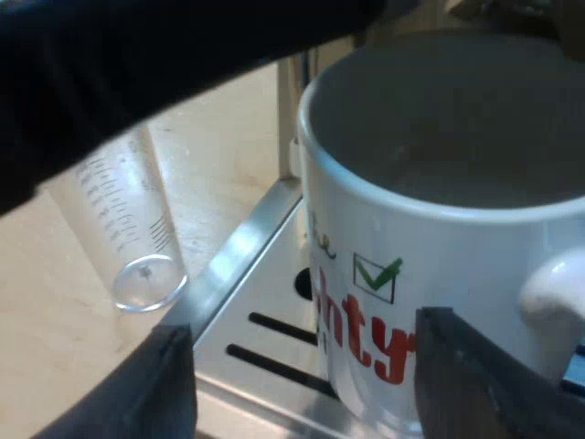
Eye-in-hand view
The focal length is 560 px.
Please tell me the depth of the handle at x=553, y=293 as seen from the camera.
A. 0.176 metres B. 0.114 metres C. 0.272 metres
-> B. 0.114 metres
depth of the spot at pixel x=130, y=188
A. 0.114 metres B. 0.054 metres C. 0.240 metres
-> C. 0.240 metres
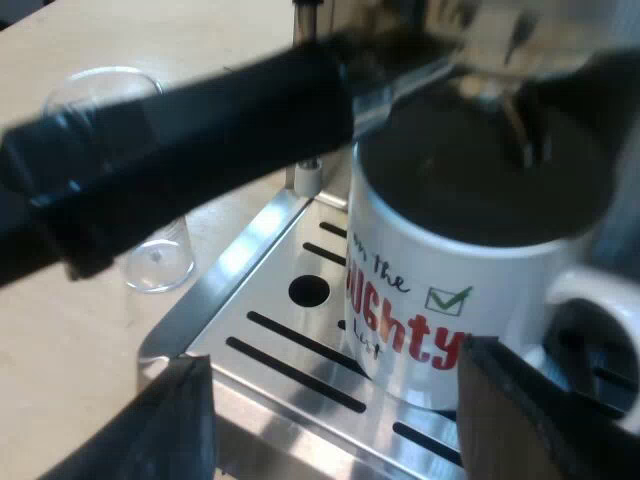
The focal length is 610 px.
Please tell me the depth of the wooden table at x=70, y=330 as seen from the camera.
A. 1.289 metres B. 2.555 metres C. 0.650 metres D. 0.328 metres
-> D. 0.328 metres
depth of the spot at pixel x=326, y=311
A. 0.461 metres B. 0.268 metres
-> B. 0.268 metres
